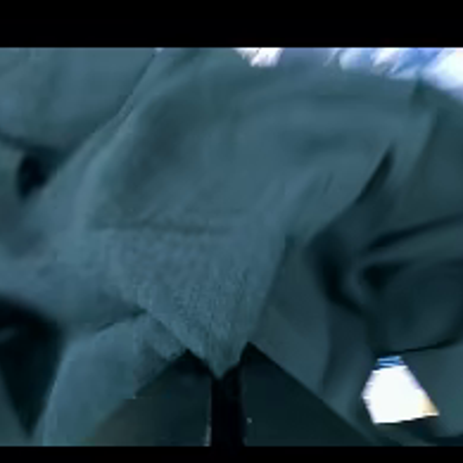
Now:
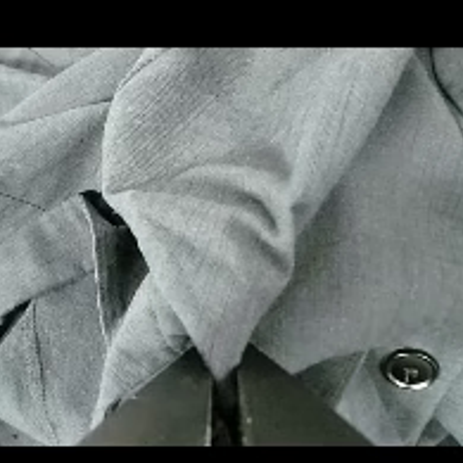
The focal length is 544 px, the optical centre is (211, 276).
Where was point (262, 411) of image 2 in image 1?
on the gripper
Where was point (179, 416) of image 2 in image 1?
on the gripper
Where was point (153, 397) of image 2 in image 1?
on the gripper
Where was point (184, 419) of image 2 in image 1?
on the gripper
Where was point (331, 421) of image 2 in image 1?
on the gripper
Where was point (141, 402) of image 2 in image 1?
on the gripper
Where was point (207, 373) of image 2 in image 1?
on the gripper
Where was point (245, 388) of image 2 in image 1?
on the gripper
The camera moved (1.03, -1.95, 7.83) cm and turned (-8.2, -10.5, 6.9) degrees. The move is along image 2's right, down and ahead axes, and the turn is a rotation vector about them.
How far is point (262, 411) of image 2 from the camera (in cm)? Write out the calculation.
Same point in image 1: it moves with the camera, so can't triangulate
Depth ≈ 11.4 cm
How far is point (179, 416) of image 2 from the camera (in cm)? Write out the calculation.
Same point in image 1: it moves with the camera, so can't triangulate
Depth ≈ 10.9 cm
